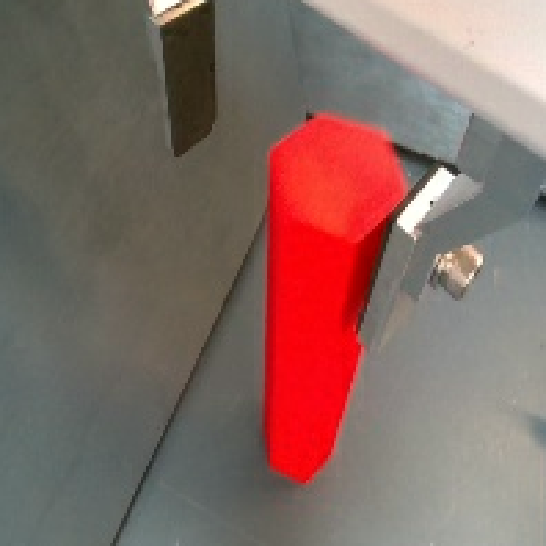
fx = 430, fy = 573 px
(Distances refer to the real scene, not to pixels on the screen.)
So how far is the spot at pixel (x=241, y=376) from the spot at pixel (x=506, y=439)? -> 15.4 cm
So how far is the spot at pixel (x=84, y=500) from the spot at pixel (x=39, y=277)? -> 8.4 cm
So how far is the spot at pixel (x=142, y=144) from the spot at pixel (x=370, y=62)? -> 19.8 cm
Tell me the distance from the viewpoint to the spot at pixel (x=39, y=277). -> 19.8 cm
is the spot at pixel (x=318, y=332) closer than 27 cm to the camera -> Yes
I need to know if the spot at pixel (x=241, y=376) is closer than 40 cm to the camera. -> Yes
